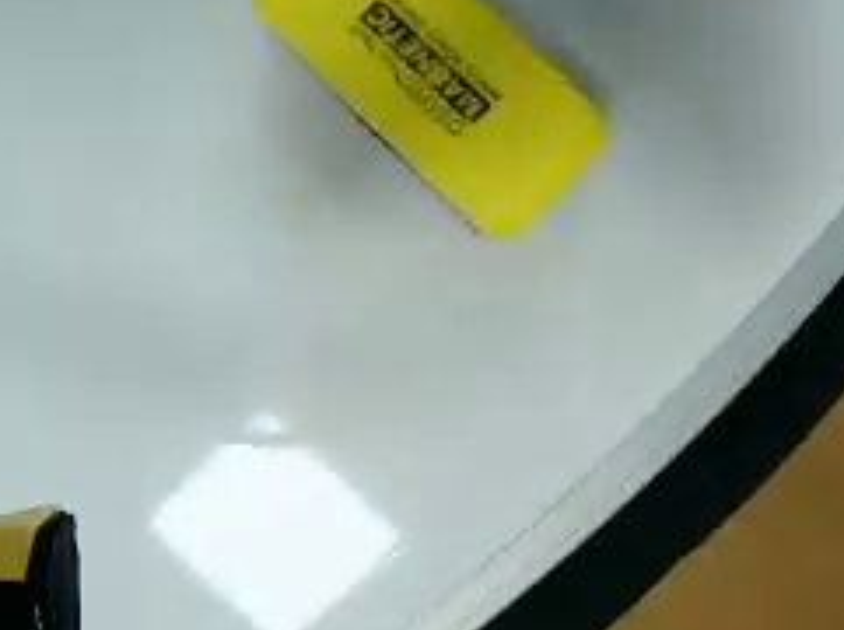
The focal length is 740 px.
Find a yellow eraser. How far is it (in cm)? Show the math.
Location: (372, 8)
Edges: (371, 125), (488, 4)
Size in pixels = sqrt((488 - 371)**2 + (125 - 4)**2) = 168 px
Actual size ~ 4.9 cm
Depth = focal length * actual size / size in pixels = 740 * 4.9 / 168 = 21.6 cm
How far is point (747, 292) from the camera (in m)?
0.244
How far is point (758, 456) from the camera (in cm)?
24.7
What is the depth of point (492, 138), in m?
0.209
